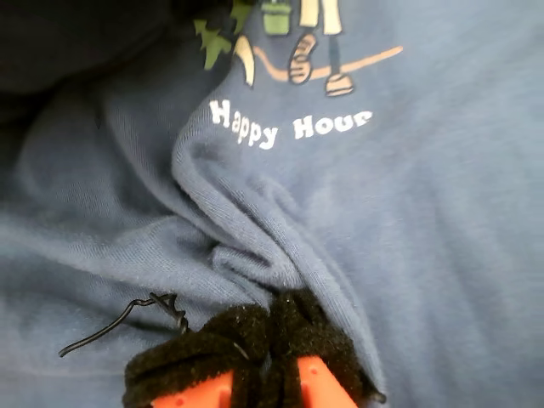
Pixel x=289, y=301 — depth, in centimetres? 9.1 cm
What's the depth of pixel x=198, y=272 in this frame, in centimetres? 9.5 cm
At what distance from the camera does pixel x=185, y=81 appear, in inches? 5.1 in
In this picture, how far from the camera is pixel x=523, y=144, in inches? 4.3 in
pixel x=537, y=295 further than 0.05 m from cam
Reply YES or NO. YES
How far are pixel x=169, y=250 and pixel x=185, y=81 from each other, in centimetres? 7.7 cm
